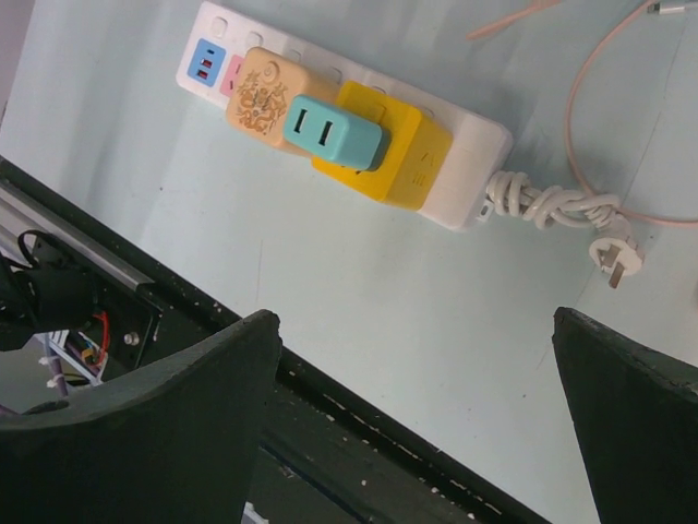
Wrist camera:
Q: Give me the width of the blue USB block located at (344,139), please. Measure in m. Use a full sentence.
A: The span of the blue USB block located at (344,139) from edge to edge is 0.027 m.
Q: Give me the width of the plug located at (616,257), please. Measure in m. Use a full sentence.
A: The span of the plug located at (616,257) from edge to edge is 0.026 m.
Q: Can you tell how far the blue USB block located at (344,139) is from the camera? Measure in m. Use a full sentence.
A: The range from the camera to the blue USB block located at (344,139) is 0.236 m.
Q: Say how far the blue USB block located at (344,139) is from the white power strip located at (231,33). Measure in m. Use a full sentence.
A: The distance from the blue USB block located at (344,139) to the white power strip located at (231,33) is 0.238 m.
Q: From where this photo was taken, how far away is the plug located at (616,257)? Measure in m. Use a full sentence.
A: As far as I can tell, the plug located at (616,257) is 0.293 m from the camera.
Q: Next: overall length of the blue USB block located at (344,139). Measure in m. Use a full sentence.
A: Taking its longest dimension, the blue USB block located at (344,139) measures about 0.056 m.
